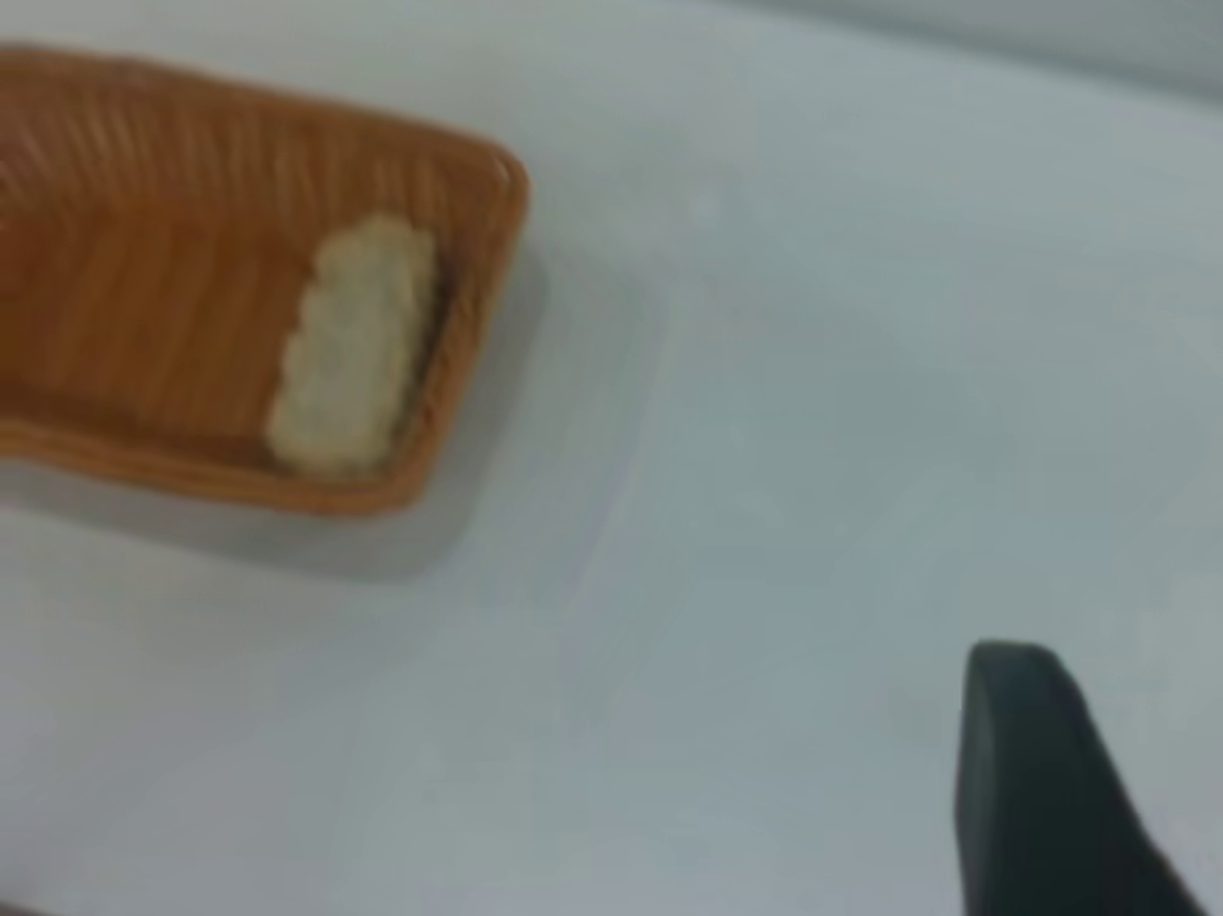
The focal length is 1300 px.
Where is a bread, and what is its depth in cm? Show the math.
Pixel: (355, 342)
Edge pixels: (298, 327), (422, 368)
Size in pixels = √((422 − 298)² + (368 − 327)²) = 131 px
Real size ≈ 6.3 cm
Distance = focal length × real size / size in pixels = 1300 × 6.3 / 131 = 62.5 cm
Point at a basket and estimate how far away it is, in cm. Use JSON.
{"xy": [127, 249], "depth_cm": 69.0}
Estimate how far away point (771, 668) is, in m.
0.61
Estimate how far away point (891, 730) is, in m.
0.60
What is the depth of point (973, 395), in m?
0.68
